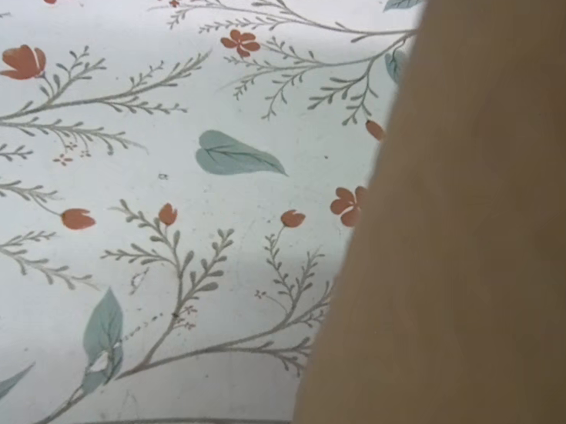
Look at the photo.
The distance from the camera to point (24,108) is 18.6 cm.
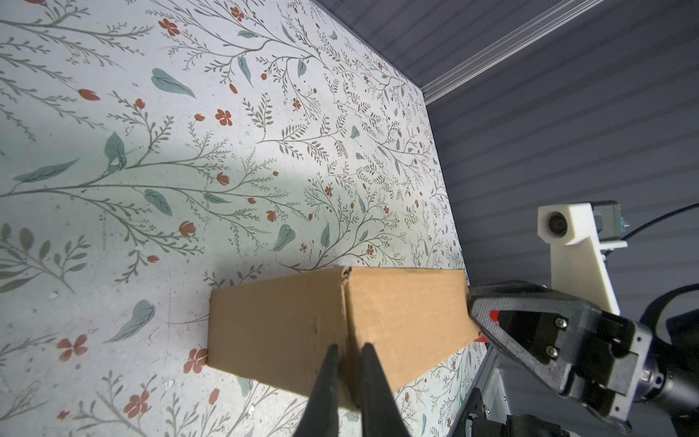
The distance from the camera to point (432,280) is 16.0 cm.
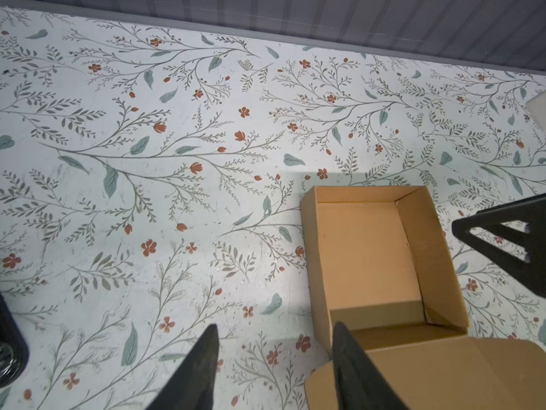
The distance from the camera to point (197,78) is 34.5 cm.
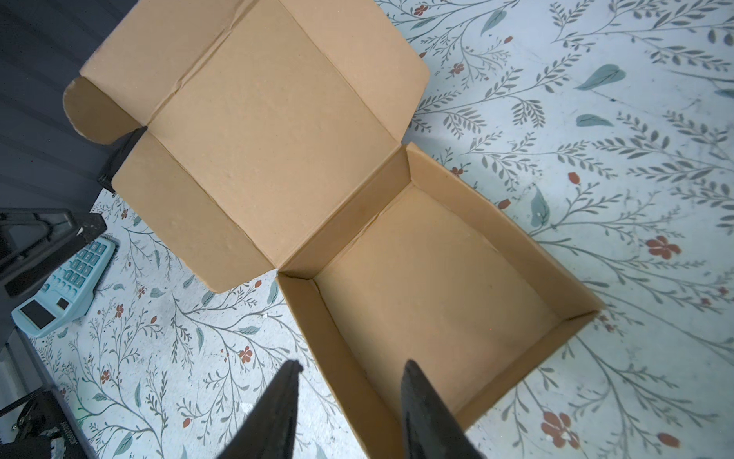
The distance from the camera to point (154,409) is 28.3 cm.
